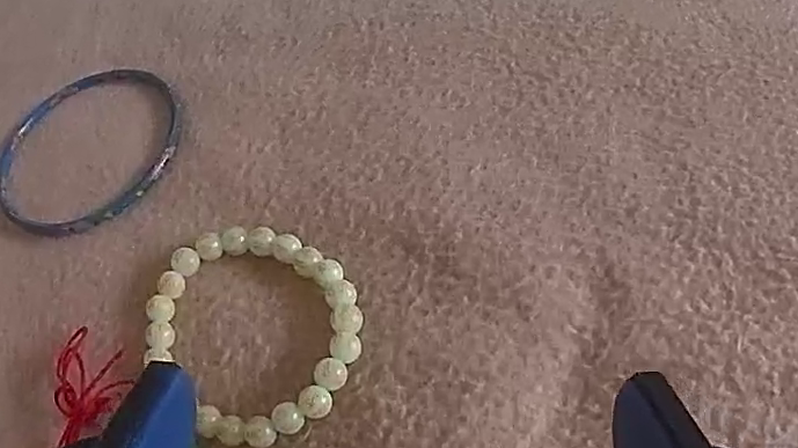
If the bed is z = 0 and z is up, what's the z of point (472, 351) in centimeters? 0.0cm.
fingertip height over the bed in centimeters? 3.3cm.
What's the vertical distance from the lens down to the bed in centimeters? 15.7cm.
